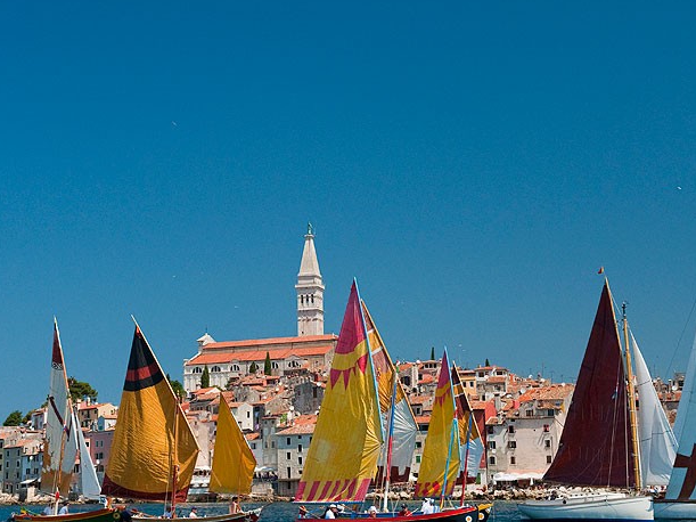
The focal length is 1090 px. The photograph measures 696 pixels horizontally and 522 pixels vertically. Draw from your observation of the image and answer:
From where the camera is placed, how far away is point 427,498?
44832 mm

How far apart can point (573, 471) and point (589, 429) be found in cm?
234

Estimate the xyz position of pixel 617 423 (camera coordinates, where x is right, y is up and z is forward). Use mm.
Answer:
(13058, -7874, 53846)

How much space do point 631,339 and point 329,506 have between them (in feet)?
66.7

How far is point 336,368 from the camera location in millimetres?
44800

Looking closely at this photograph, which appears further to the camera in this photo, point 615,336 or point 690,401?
point 615,336

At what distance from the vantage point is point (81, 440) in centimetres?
5583

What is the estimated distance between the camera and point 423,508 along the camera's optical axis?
44098 mm

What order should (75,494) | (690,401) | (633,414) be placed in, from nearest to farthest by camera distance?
(690,401) → (633,414) → (75,494)

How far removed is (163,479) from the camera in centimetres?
4933

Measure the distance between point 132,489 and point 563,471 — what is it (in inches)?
853

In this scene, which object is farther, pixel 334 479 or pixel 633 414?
pixel 633 414

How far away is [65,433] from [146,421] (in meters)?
8.04

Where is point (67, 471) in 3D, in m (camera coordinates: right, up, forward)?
(-14.51, -10.90, 55.85)

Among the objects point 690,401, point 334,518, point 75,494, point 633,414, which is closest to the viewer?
point 690,401

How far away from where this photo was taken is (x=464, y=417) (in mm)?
50468

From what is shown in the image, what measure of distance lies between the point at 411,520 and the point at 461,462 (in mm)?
10381

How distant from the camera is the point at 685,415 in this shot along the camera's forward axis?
3185 centimetres

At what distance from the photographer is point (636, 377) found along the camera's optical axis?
5934cm

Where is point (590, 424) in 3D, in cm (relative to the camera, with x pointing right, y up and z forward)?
(1194, -807, 5472)

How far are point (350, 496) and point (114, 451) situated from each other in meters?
12.7

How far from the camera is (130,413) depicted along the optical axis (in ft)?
164

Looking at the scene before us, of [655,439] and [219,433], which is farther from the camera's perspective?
[655,439]
